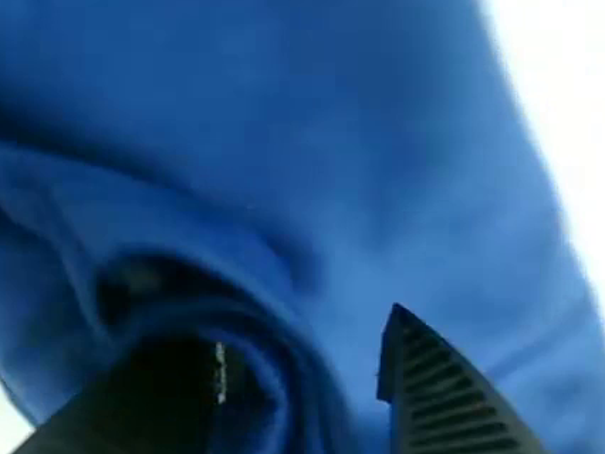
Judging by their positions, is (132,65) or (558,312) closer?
(132,65)

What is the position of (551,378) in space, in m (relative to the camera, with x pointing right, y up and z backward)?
(0.062, -0.037, -0.161)

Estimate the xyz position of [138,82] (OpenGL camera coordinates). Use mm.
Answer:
(-32, 28, -123)

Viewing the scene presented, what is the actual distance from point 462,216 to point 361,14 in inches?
1.90

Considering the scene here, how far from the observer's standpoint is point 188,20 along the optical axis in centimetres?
12.2

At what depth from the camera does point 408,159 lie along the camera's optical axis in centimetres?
13.7

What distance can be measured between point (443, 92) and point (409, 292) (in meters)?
0.045

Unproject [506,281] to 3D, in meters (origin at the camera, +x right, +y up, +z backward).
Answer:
(0.047, -0.013, -0.149)

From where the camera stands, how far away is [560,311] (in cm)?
15.4

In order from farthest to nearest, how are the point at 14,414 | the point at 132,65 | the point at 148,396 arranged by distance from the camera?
the point at 14,414, the point at 132,65, the point at 148,396

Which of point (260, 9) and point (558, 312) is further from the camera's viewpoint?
point (558, 312)

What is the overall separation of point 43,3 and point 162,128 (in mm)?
31

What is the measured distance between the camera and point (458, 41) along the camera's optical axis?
13.1cm

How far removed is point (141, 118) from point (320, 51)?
0.125 feet

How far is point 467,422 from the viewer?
0.095 metres

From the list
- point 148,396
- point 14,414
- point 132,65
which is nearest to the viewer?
point 148,396

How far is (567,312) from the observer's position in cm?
15.5

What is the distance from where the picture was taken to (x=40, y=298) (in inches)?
5.09

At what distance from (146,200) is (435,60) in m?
0.065

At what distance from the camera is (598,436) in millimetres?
168

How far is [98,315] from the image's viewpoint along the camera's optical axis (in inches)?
5.00
